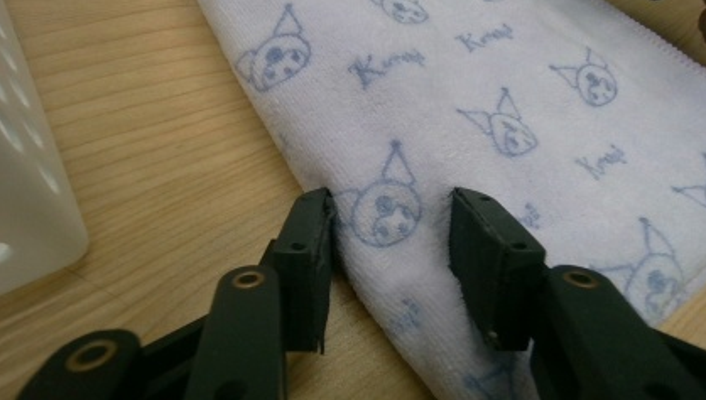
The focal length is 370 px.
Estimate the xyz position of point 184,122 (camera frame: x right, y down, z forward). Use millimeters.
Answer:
(-59, -27, 128)

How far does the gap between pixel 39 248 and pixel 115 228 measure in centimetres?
2.2

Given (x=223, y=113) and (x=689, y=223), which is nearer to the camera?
(x=689, y=223)

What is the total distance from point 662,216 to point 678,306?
0.03m

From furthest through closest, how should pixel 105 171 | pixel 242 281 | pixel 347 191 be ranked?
pixel 105 171, pixel 347 191, pixel 242 281

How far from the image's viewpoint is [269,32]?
0.11 m

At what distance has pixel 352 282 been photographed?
0.299 ft

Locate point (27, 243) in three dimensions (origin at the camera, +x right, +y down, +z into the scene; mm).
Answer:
(-72, 10, 81)

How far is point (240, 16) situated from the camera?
113 millimetres

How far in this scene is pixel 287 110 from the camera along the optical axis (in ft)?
0.33

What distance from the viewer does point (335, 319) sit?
0.334 ft

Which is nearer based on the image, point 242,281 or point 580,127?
point 242,281

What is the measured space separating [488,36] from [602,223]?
7.7cm

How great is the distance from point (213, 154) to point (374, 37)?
64mm

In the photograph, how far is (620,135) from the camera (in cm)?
12.3

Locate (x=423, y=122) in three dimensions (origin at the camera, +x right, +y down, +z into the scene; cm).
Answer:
(1.9, -2.2, 10.1)

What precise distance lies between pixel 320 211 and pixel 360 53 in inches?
2.01

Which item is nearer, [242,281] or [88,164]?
[242,281]

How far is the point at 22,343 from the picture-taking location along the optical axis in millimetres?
88

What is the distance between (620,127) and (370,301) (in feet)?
0.36

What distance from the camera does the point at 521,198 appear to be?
99 millimetres

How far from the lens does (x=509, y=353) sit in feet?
0.26

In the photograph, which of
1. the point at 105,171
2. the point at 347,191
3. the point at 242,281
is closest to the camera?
the point at 242,281
